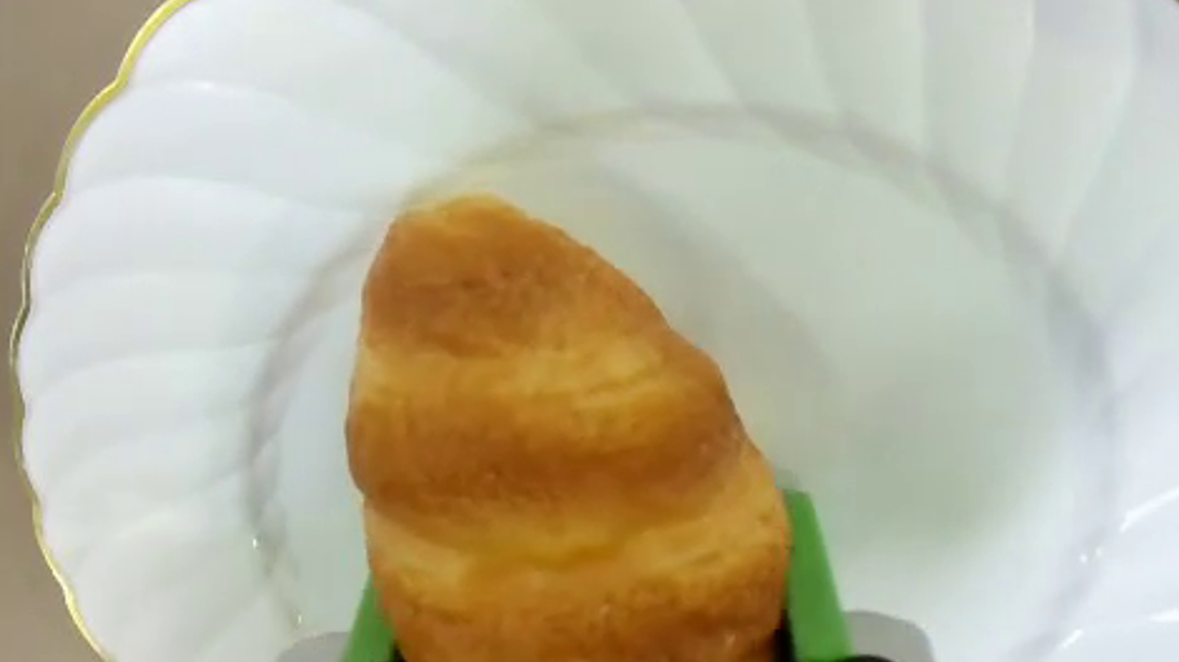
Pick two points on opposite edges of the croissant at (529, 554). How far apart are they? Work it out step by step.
True span ≈ 5.3 cm
Edges: (370, 578), (787, 517)
Span in pixels = √((787 - 370)² + (578 - 517)²) = 421 px
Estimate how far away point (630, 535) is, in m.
0.101
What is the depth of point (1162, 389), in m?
0.116
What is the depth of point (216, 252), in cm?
11.6
